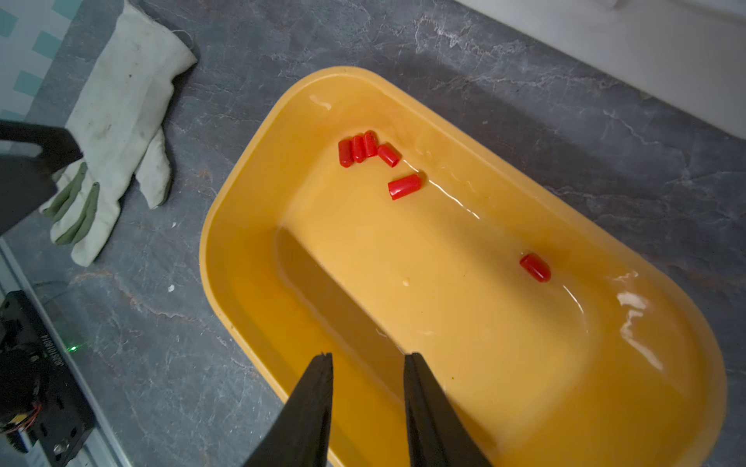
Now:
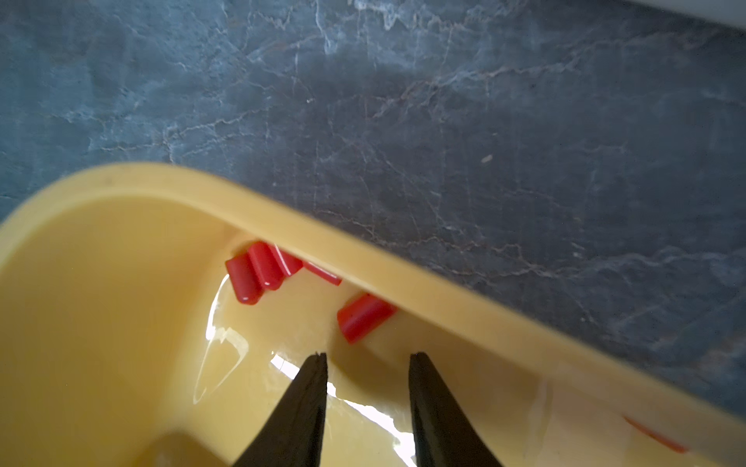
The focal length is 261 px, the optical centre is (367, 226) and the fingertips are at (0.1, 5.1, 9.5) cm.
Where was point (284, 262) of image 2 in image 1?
[368, 149]
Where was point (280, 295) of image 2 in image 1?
[361, 167]
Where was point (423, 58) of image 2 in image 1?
[465, 65]
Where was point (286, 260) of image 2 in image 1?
[370, 148]
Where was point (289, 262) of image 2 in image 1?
[371, 150]
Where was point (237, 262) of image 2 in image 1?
[345, 143]
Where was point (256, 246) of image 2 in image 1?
[357, 137]
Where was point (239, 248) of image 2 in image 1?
[347, 138]
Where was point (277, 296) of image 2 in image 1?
[359, 167]
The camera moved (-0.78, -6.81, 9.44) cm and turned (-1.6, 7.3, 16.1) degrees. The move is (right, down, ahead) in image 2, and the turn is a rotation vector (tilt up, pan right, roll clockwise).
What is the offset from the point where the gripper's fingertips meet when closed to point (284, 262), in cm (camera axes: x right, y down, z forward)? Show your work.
Match in image 1: (368, 149)
Lens distortion: small, but non-square pixels can throw off triangulation
Depth by eye ≈ 10.1 cm
Right of the camera = (x − centre x) × depth ÷ focal length = (284 − 367) × 10.1 ÷ 261 = -3.2 cm
Down from the camera = (y − centre y) × depth ÷ focal length = (262 − 226) × 10.1 ÷ 261 = 1.4 cm
Offset = (right, down, depth) − fingertips = (-3.2, 1.4, 10.1) − (0.1, 5.1, 9.5) = (-3.3, -3.7, 0.6) cm
Would closing now pinch that exact spot? no
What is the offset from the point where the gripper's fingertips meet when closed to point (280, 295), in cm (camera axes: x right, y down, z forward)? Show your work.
Match in image 1: (361, 167)
Lens distortion: small, but non-square pixels can throw off triangulation
Depth by eye ≈ 10.9 cm
Right of the camera ≈ -3.6 cm
Down from the camera ≈ 2.7 cm
Offset = (right, down, depth) − fingertips = (-3.6, 2.7, 10.9) − (0.1, 5.1, 9.5) = (-3.7, -2.4, 1.4) cm
Would closing now pinch that exact spot? no
